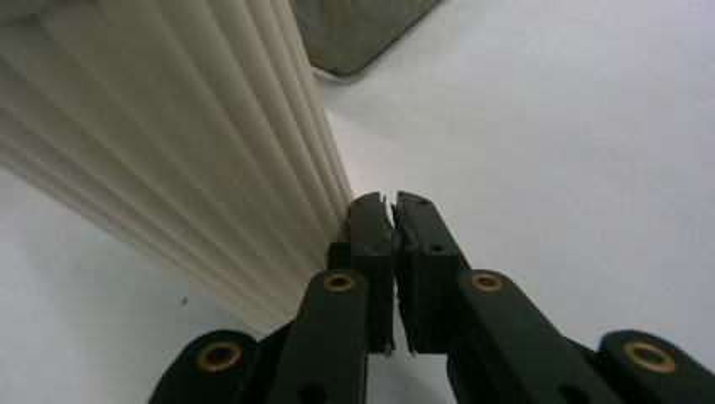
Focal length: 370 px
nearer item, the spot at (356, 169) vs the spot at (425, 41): the spot at (356, 169)
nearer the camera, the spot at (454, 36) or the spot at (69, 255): the spot at (69, 255)
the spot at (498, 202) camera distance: 14 cm
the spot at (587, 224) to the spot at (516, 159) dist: 4 cm
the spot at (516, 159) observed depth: 15 cm
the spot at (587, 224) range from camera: 13 cm
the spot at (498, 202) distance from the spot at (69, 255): 18 cm
